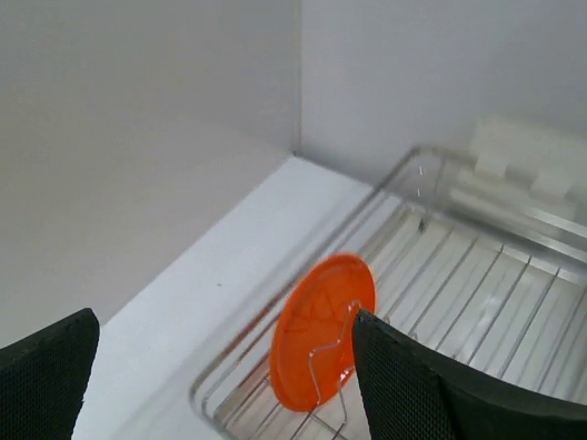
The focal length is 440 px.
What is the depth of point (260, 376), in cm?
48.5
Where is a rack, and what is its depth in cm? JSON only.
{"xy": [499, 297], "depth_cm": 49.6}
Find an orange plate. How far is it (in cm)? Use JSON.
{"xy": [314, 313], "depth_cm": 37.1}
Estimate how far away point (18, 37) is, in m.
0.335
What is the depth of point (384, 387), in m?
0.112
